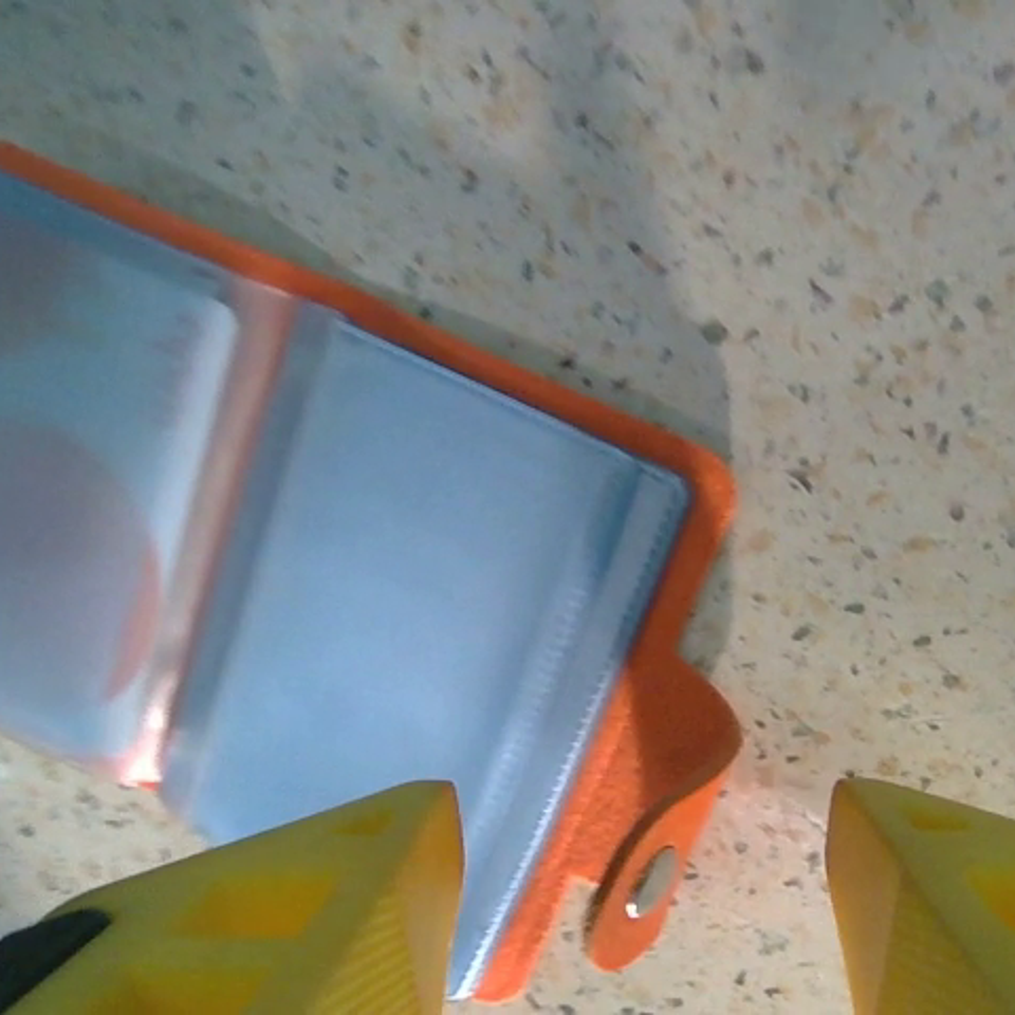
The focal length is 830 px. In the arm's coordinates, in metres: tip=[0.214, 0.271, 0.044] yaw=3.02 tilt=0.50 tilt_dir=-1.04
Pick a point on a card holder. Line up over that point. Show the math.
Card holder: at (423, 565)
Going straight down, the gripper lands at: (708, 736)
Offset right in the picture ≈ -0.040 m
Offset up in the picture ≈ 0.025 m
Picture right, in the arm's axes = (cos(yaw), sin(yaw)) = (cos(3.02), sin(3.02)) = (-0.993, 0.121)
Picture up, in the arm's axes = (-sin(yaw), cos(yaw)) = (-0.121, -0.993)
Move = offset right · picture right + offset up · picture up = -0.040 · (-0.993, 0.121) + 0.025 · (-0.121, -0.993) = (0.037, -0.030) m
Target = tip + move = (0.214, 0.271) + (0.037, -0.030) = (0.251, 0.241) m
Distance to move = √(0.037² + (-0.030)²) = 0.048 m
Lined up before moving (within 0.02 m)? 0.048 ≥ 0.02, so no
